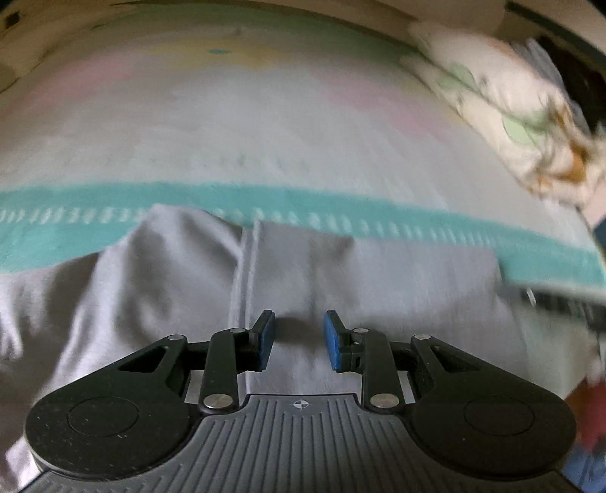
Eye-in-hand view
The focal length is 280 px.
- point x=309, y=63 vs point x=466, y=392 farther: point x=309, y=63
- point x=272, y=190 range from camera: 30.2 centimetres
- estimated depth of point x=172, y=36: 56.9 centimetres
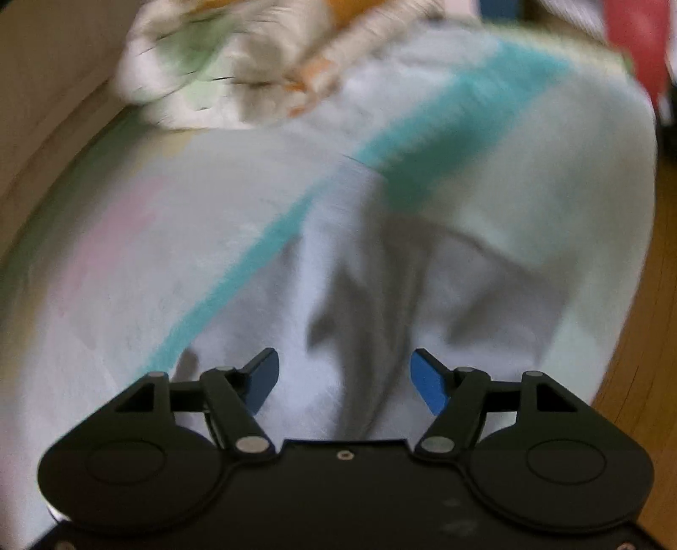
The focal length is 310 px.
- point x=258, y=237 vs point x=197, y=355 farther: point x=258, y=237
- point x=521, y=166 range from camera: 27.2 centimetres
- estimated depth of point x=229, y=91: 35.8 centimetres
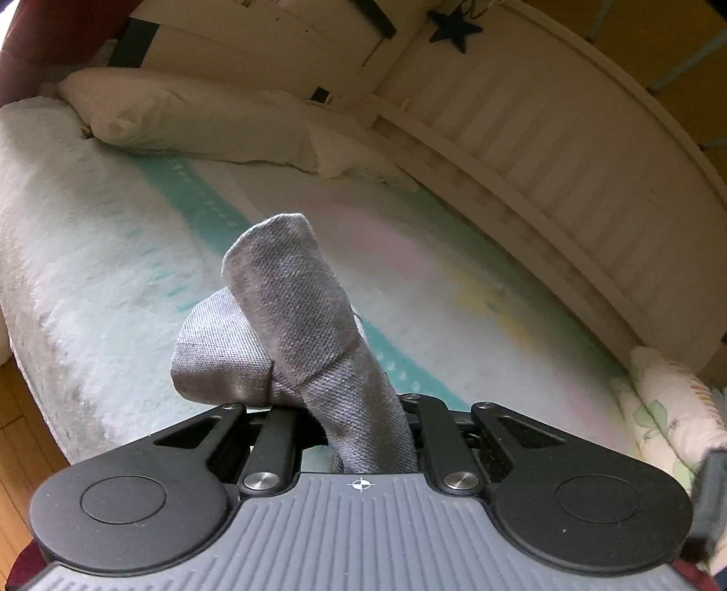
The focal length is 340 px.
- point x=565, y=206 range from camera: 139.0 centimetres
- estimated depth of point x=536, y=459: 6.8 centimetres
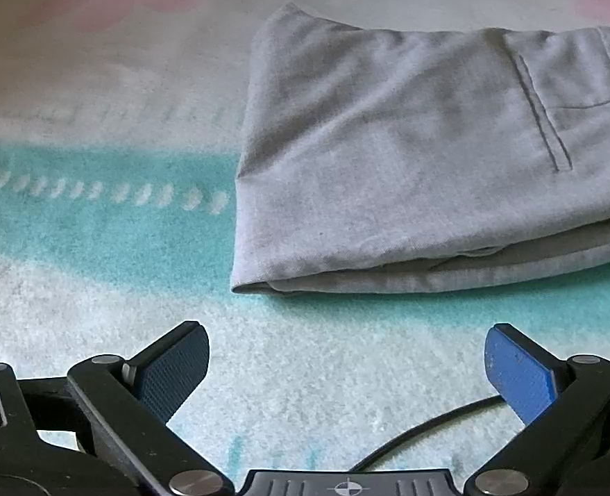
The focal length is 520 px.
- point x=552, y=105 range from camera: 31.5 centimetres
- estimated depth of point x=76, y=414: 9.4 centimetres
